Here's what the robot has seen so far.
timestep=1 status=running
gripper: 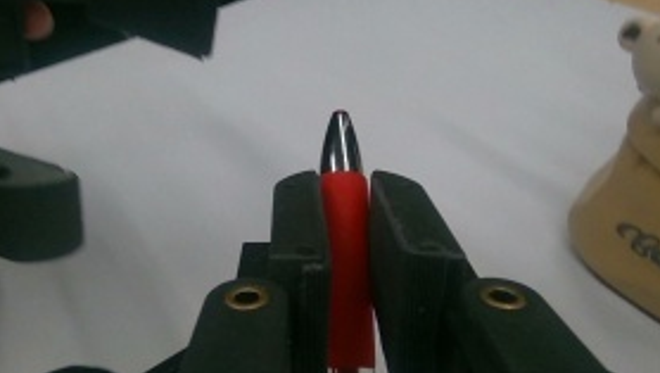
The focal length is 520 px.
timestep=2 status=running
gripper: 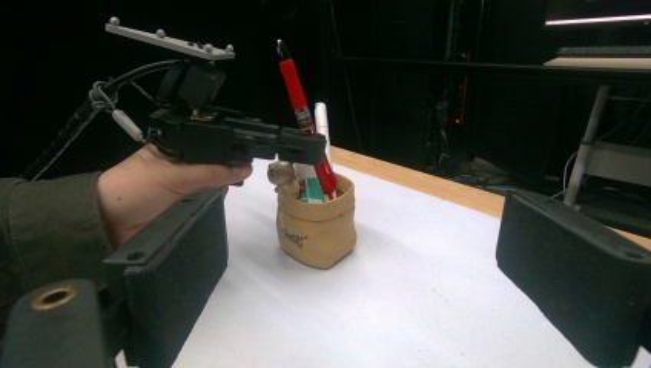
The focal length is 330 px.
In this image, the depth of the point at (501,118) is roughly 1829 millimetres.
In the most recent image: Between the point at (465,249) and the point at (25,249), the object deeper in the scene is the point at (465,249).
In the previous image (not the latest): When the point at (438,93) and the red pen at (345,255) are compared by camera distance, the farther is the point at (438,93).
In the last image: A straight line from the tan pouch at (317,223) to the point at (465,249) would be 166 millimetres long.
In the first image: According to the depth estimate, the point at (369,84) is 319 millimetres from the camera.
